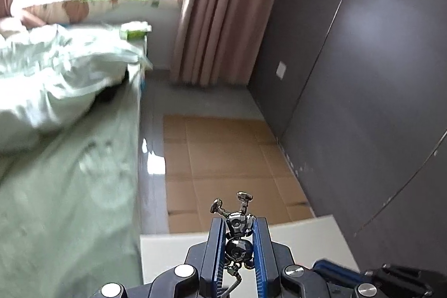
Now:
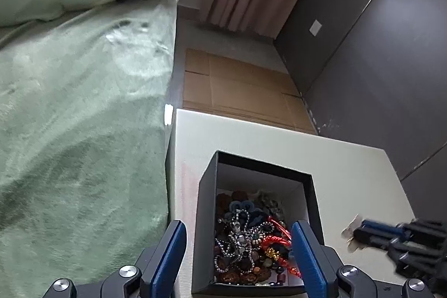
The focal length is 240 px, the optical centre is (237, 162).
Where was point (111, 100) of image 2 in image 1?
[95, 238]
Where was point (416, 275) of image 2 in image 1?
moved
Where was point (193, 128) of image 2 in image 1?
[154, 252]
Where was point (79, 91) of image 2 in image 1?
[72, 231]
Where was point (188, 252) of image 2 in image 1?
out of view
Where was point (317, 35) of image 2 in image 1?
[283, 78]
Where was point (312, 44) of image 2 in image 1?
[280, 87]
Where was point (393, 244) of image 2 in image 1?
moved
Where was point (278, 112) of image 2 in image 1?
[255, 164]
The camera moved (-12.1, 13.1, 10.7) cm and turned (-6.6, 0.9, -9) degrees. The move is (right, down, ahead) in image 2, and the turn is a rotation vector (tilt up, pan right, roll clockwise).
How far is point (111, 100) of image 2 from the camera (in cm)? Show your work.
In image 1: (95, 238)
Lens distortion: too large to triangulate
Estimated depth: about 26.9 cm
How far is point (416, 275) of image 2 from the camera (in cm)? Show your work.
In image 1: it moved, so can't triangulate
Estimated depth: about 14.5 cm
